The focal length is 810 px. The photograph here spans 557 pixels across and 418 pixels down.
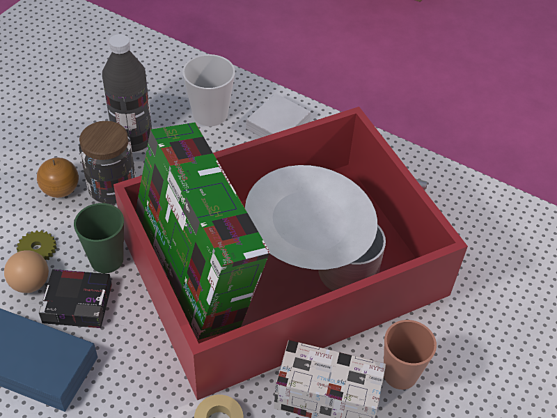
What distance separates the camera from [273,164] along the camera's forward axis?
4.138ft

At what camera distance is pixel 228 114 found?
1420 mm

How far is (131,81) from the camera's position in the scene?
124.5cm

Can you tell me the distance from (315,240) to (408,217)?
0.534ft

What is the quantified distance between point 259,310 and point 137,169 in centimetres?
33.7

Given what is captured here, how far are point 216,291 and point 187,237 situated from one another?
83 millimetres

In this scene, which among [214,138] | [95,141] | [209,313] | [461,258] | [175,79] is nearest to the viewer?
[209,313]

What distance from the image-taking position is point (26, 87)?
56.88 inches

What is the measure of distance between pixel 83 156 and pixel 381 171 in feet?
1.480

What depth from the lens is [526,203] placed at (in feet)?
4.316

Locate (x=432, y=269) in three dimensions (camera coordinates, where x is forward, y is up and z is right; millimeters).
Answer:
(1104, -82, 209)

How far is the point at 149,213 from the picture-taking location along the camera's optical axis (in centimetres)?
111.7

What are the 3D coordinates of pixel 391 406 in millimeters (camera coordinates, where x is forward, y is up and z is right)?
(1077, -262, 150)

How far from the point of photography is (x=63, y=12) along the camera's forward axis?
158.6 cm

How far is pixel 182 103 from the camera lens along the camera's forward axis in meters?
1.434

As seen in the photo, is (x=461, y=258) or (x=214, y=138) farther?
(x=214, y=138)

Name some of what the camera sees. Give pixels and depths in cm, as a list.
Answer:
- cup (101,228): 119.4 cm
- jar (106,159): 120.1 cm
- plate (312,217): 116.5 cm
- ball (26,272): 112.7 cm

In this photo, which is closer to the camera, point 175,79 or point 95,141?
point 95,141
